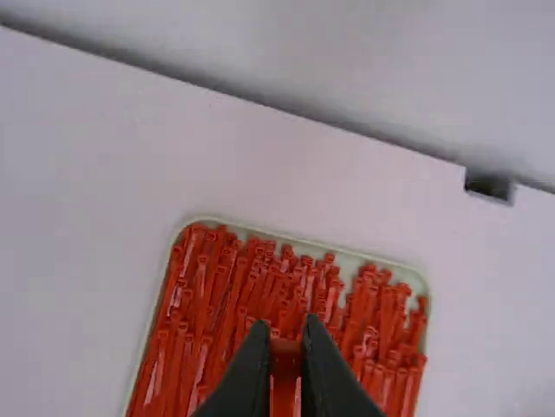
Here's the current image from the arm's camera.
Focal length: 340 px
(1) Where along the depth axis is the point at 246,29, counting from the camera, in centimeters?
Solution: 27.8 centimeters
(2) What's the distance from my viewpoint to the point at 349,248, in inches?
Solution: 13.6 inches
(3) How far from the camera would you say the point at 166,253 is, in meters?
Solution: 0.310 meters
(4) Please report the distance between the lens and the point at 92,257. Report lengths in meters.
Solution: 0.299 meters
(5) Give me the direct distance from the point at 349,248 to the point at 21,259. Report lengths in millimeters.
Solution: 299 millimeters
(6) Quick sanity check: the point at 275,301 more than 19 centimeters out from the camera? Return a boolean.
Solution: True
